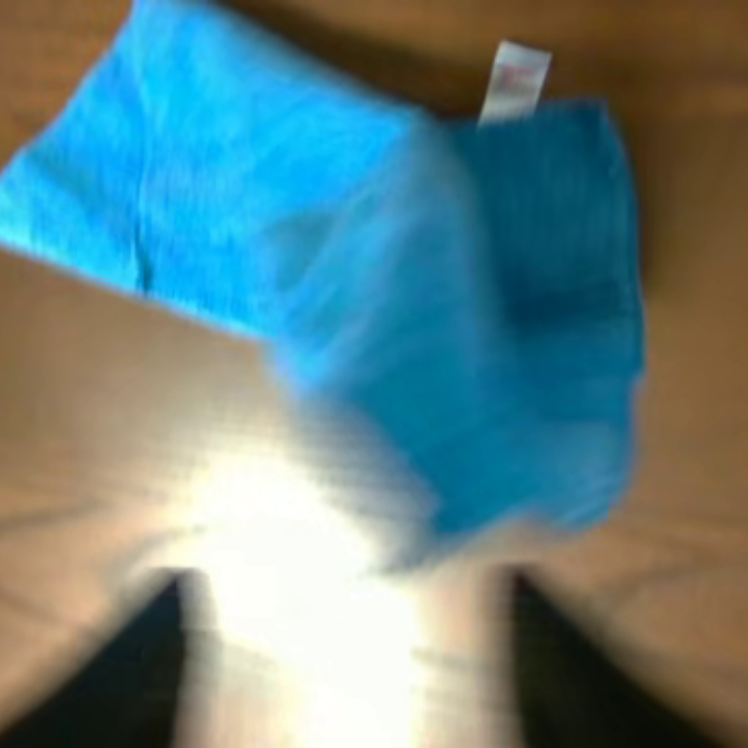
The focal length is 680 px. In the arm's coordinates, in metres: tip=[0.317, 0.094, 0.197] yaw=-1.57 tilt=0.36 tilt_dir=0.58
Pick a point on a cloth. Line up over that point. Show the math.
Cloth: pixel (169, 158)
Going straight down, the gripper lands at: (433, 391)
Error right in the picture ~ -0.117 m
Error up in the picture ~ 0.100 m
Picture right, in the arm's axes = (cos(yaw), sin(yaw)) = (cos(-1.57), sin(-1.57)) = (0.001, -1.000)
Picture up, in the arm's axes = (-sin(yaw), cos(yaw)) = (1.000, 0.001)
Move = error right * picture right + error up * picture up = -0.117 * (0.001, -1.000) + 0.100 * (1.000, 0.001) = (0.100, 0.117) m
Goal = tip + move = (0.317, 0.094) + (0.100, 0.117) = (0.417, 0.211) m
Length of the move = sqrt(0.100**2 + 0.117**2) = 0.154 m
Lined up to begin with (within 0.02 m)? 0.154 >= 0.02, so no
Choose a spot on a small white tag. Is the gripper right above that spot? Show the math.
Small white tag: pixel (520, 69)
Going straight down, the gripper lands at: (433, 391)
Error right in the picture ~ 0.031 m
Error up in the picture ~ 0.131 m
Picture right, in the arm's axes = (cos(yaw), sin(yaw)) = (cos(-1.57), sin(-1.57)) = (0.001, -1.000)
Picture up, in the arm's axes = (-sin(yaw), cos(yaw)) = (1.000, 0.001)
Move = error right * picture right + error up * picture up = 0.031 * (0.001, -1.000) + 0.131 * (1.000, 0.001) = (0.131, -0.031) m
Goal = tip + move = (0.317, 0.094) + (0.131, -0.031) = (0.448, 0.063) m
Length of the move = sqrt(0.131**2 + (-0.031)**2) = 0.135 m
Lined up (within 0.02 m)? 0.135 >= 0.02, so no
